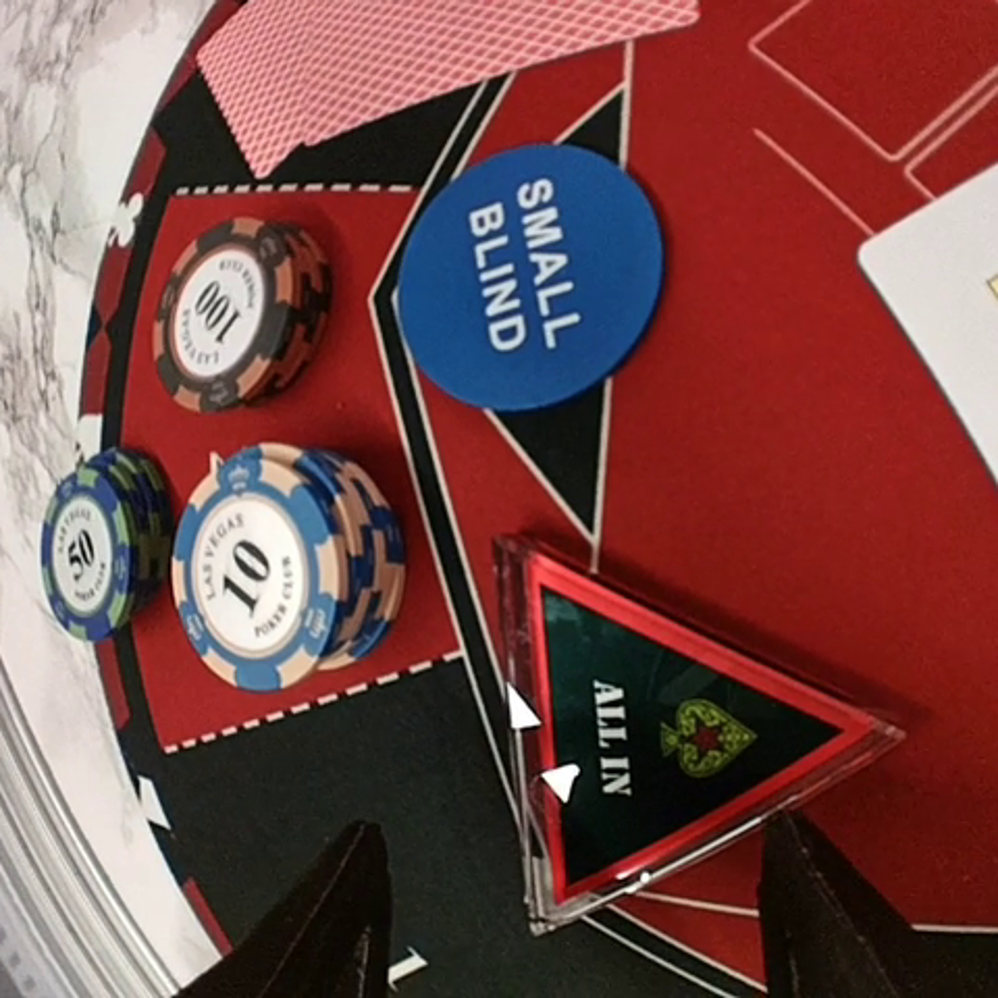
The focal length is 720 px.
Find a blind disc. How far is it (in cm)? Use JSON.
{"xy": [529, 277], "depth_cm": 11.7}
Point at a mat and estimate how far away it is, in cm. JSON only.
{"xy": [816, 479], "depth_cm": 10.5}
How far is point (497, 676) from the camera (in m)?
0.120
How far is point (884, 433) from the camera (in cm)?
10.2
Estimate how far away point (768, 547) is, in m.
0.107
